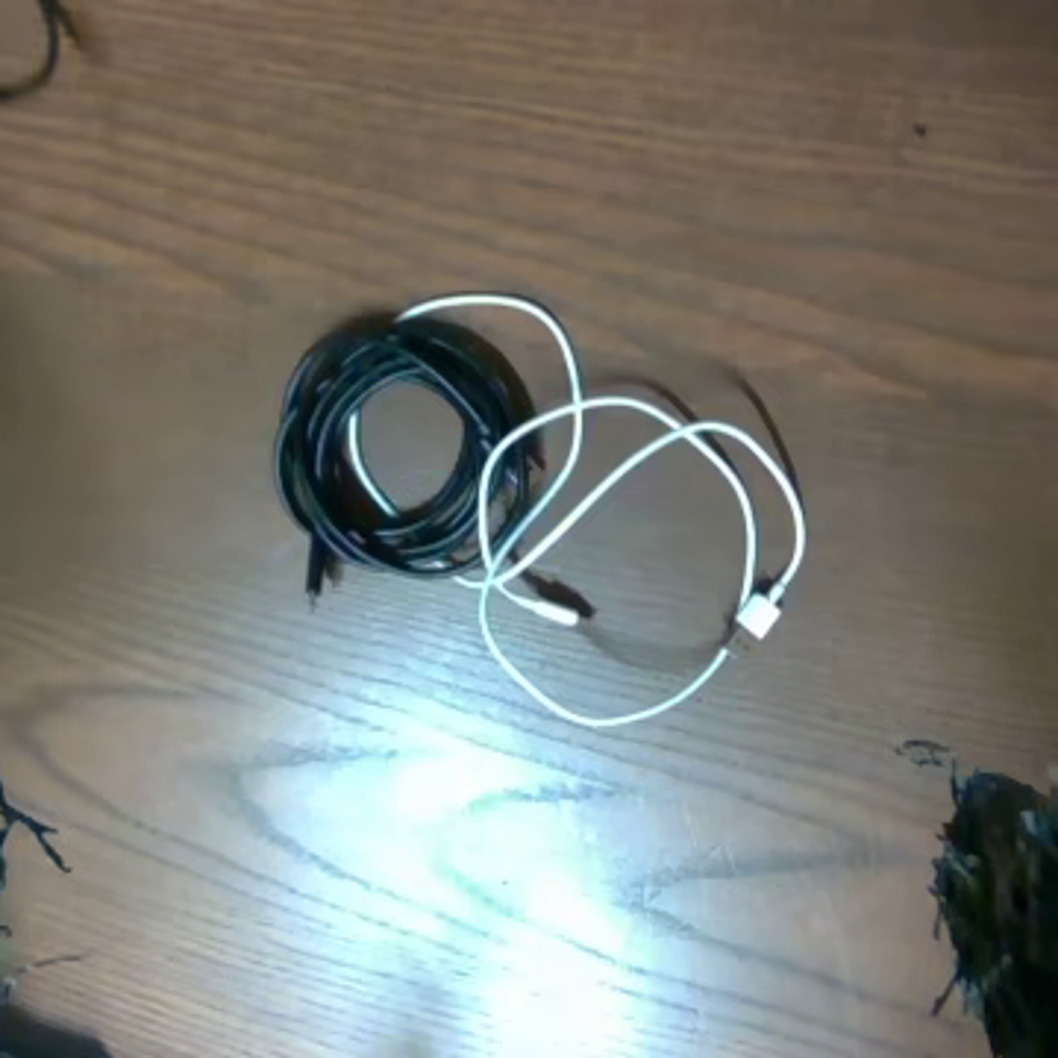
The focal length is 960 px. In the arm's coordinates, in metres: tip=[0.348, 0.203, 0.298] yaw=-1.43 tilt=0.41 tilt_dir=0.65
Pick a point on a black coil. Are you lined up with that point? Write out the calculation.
Black coil: at (368, 357)
Where the gripper would land: (604, 556)
Offset right in the image ≈ -0.097 m
Offset up in the image ≈ 0.081 m
Image right, in the arm's axes = (cos(yaw), sin(yaw)) = (cos(-1.43), sin(-1.43)) = (0.140, -0.990)
Image up, in the arm's axes = (-sin(yaw), cos(yaw)) = (0.990, 0.140)
Move = offset right · image right + offset up · image up = -0.097 · (0.140, -0.990) + 0.081 · (0.990, 0.140) = (0.067, 0.107) m
New position = tip + move = (0.348, 0.203) + (0.067, 0.107) = (0.415, 0.310) m
Distance to move = √(0.067² + 0.107²) = 0.126 m
Lined up (within 0.02 m)? 0.126 ≥ 0.02, so no
